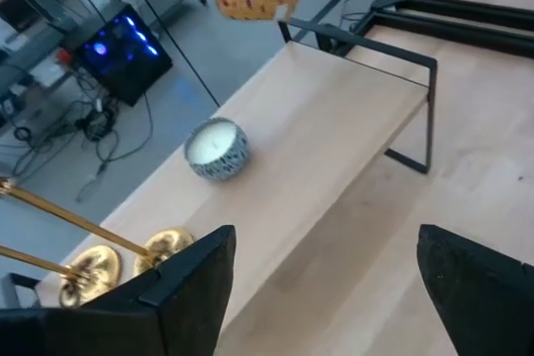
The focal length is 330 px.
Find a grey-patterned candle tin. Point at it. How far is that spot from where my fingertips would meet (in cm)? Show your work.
Where the fingertips would meet: pixel (322, 234), depth ≈ 11.0 cm
Grey-patterned candle tin: pixel (224, 168), depth ≈ 30.6 cm
Forward = object depth - fingertip depth = 30.6 - 11.0 = 19.6 cm
Right of the fingertips ≈ -7.4 cm
Down from the fingertips ≈ -2.7 cm
Total distance = √(forward² + right² + down²) = √(19.6² + (-7.4)² + (-2.7)²) = 21.1 cm
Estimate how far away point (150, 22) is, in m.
2.547
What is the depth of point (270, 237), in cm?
28.1
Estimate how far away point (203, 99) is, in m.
2.049
